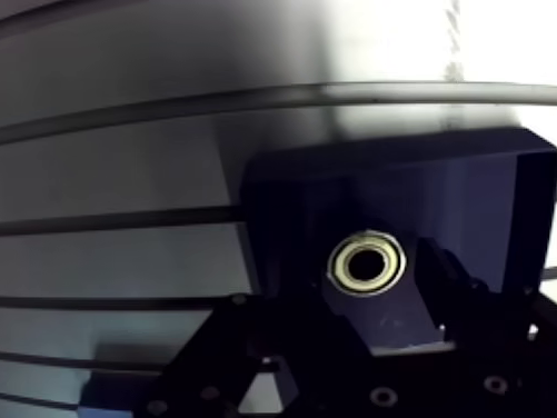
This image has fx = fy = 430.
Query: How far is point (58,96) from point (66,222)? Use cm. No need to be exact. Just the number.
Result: 7
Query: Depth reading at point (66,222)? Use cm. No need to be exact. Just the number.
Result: 20
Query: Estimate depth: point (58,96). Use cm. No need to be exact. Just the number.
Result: 16
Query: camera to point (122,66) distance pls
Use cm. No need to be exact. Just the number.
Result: 16
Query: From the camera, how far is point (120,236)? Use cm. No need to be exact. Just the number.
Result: 20
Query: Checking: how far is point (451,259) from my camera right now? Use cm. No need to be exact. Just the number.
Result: 16
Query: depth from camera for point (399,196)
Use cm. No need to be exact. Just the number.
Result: 18
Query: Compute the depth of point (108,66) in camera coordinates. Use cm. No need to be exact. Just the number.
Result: 16
